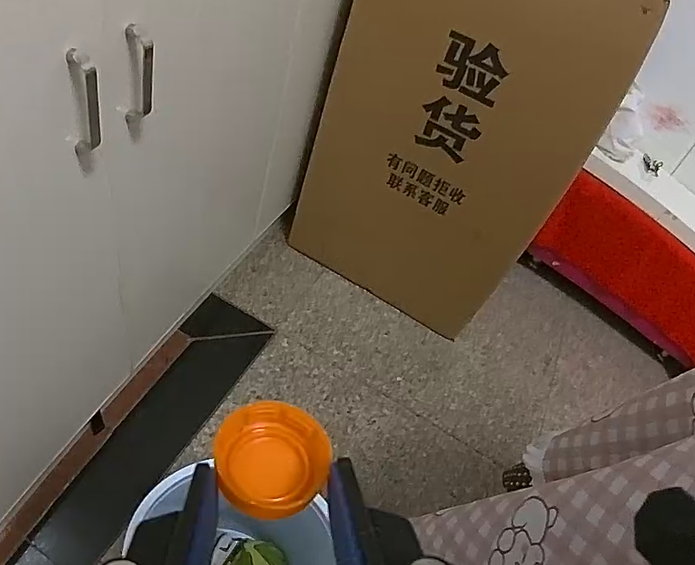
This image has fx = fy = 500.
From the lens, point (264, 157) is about 81.0 cm away.
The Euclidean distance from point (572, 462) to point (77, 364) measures 59.7 cm.
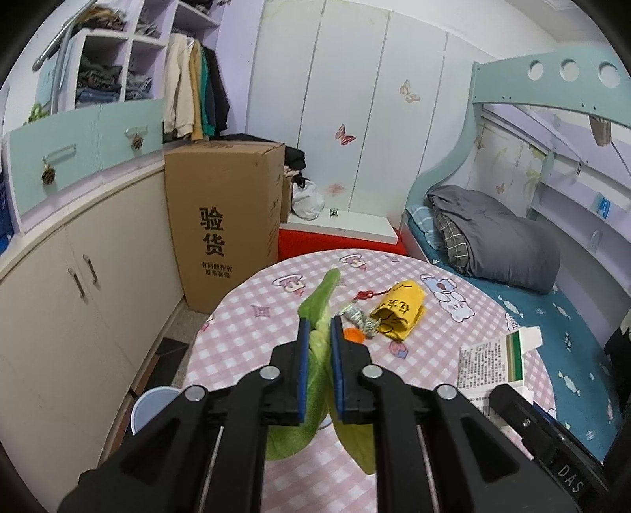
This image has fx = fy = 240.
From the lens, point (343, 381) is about 7.6 cm away.
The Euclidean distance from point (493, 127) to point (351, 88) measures 101.5 cm.
